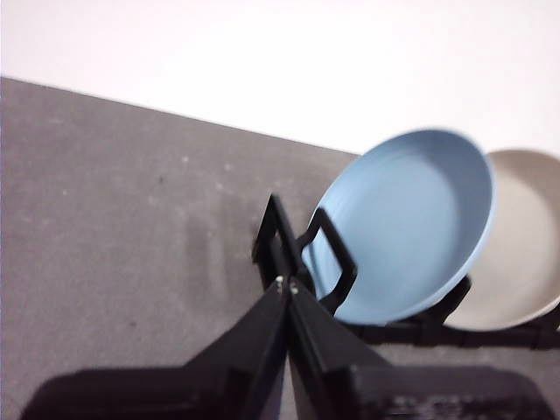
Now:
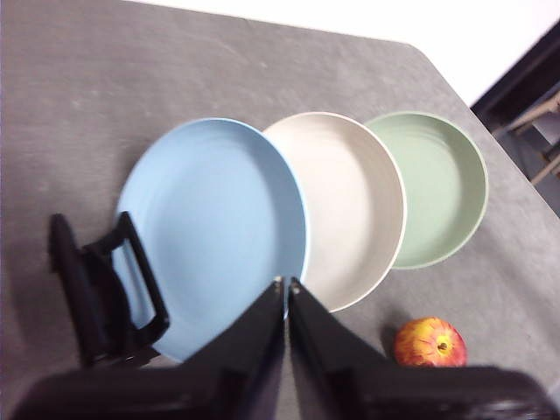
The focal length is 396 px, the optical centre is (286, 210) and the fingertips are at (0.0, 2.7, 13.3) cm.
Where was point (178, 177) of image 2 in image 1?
[366, 191]
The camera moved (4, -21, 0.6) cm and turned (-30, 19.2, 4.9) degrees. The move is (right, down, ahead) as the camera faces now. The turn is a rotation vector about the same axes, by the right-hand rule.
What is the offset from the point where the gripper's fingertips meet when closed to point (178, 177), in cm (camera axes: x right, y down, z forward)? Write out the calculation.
In image 1: (366, 191)
Lens distortion: small
Without the rotation = (366, 191) rotated by (30, -19.2, -4.9) degrees = (218, -47)
Parallax in y = -47 - 177 = -224 px
Pixels from centre = -47 - 210 = -257 px
Depth = (focal length * move down - pixels from centre * move ahead) / parallax = (396 * (-21) - (-257) * 0.6) / (-224) = (-8316 - (-154.2)) / (-224) = -8161.8 / (-224) = 36.4 cm
Right of the camera = (x - centre x) * depth / focal length = (178 - 286) * 36.4 / 396 = -9.9 cm
Down from the camera = (y - centre y) * depth / focal length = (177 - 210) * 36.4 / 396 = -3.0 cm
From the fingertips = (right, down, depth) - fingertips = (-9.9, -3.0, 36.4) - (0.0, 2.7, 13.3) = (-9.9, -5.7, 23.1) cm
Between the fingers? no
